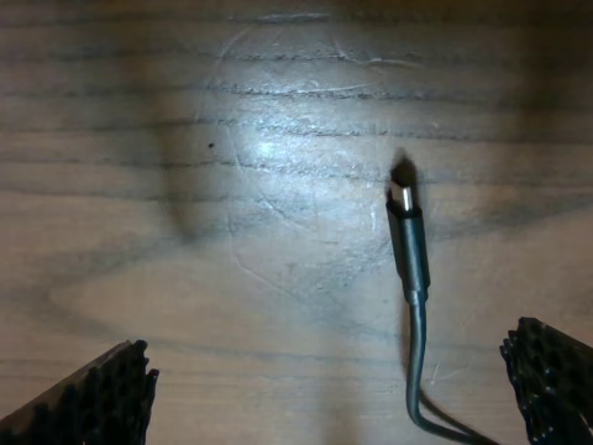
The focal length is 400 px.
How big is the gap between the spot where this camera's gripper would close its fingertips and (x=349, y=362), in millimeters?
70

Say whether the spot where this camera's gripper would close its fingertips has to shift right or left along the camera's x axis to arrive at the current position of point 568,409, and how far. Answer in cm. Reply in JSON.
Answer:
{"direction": "right", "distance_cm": 4.4}

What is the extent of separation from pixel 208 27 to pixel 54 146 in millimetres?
51

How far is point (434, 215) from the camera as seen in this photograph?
10.9 centimetres

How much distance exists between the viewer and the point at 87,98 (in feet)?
0.302

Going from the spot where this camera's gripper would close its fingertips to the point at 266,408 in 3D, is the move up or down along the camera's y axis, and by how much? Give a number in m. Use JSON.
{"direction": "down", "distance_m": 0.052}

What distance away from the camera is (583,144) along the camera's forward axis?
0.303 ft

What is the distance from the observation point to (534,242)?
113mm

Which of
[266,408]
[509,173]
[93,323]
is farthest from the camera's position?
[266,408]

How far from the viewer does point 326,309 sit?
0.138 meters

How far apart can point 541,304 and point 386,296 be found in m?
0.053

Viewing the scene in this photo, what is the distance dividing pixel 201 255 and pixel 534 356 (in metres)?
0.091

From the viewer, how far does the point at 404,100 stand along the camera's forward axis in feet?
0.290

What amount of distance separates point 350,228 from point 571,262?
69 millimetres

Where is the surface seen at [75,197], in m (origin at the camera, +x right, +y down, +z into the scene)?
(-0.060, -0.007, 0.111)

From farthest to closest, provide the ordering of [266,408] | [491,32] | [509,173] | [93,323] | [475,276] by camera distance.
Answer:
[266,408] → [93,323] → [475,276] → [509,173] → [491,32]

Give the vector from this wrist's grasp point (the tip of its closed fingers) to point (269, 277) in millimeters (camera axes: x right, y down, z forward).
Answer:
(-12, -17, 33)

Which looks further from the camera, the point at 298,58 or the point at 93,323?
the point at 93,323

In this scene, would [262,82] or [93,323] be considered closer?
[262,82]

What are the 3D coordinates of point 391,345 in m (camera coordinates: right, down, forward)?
(0.036, 0.046, 0.150)

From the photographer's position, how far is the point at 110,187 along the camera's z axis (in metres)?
0.108

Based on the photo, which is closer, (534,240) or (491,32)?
(491,32)

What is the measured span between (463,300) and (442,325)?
0.57 inches

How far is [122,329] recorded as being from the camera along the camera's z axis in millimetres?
151

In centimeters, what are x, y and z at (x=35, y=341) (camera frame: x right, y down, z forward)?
(-10.2, 4.6, 15.9)

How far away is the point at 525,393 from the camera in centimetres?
8.2

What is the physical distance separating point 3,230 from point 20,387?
103mm
